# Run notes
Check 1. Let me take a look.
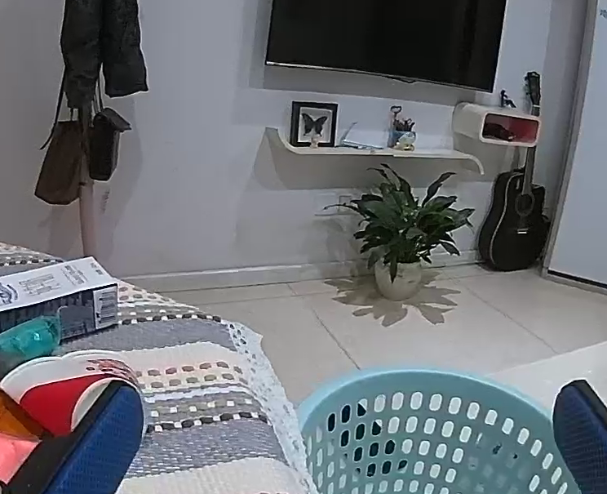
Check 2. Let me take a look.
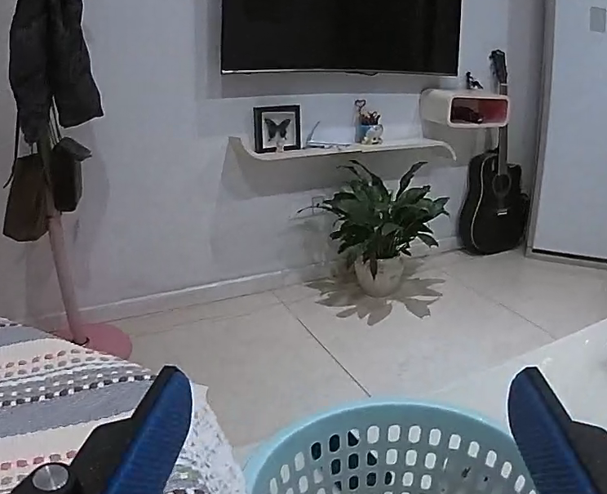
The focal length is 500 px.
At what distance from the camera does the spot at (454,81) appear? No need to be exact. I'd estimate 7 ft.
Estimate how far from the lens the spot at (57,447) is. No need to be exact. The spot at (57,447) sits about 1 ft away.
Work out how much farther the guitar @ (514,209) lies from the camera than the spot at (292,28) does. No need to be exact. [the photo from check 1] 2 ft more distance.
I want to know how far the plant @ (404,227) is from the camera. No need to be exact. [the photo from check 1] Somewhere near 6 ft.
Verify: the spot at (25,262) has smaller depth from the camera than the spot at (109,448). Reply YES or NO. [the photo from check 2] NO
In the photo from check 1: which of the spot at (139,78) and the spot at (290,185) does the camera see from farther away The spot at (290,185) is farther.
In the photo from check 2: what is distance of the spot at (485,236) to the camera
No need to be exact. 8 ft.
